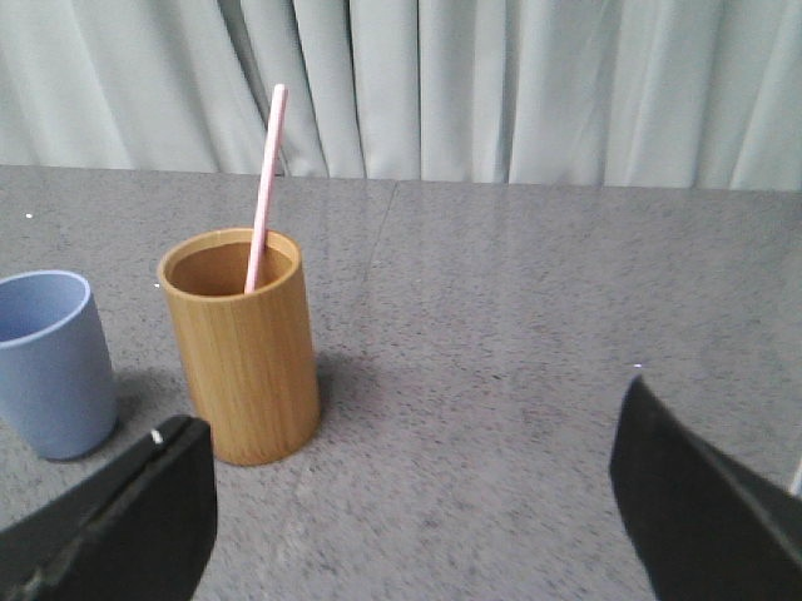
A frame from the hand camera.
The forward distance from the fingertips along the tool axis to the tan bamboo holder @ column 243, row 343 is 21.4 cm.
The straight-line distance between the gripper tips and the blue cup is 32.2 cm.
Compared with the fingertips, the tan bamboo holder sits off to the side by 9.0 cm to the left.
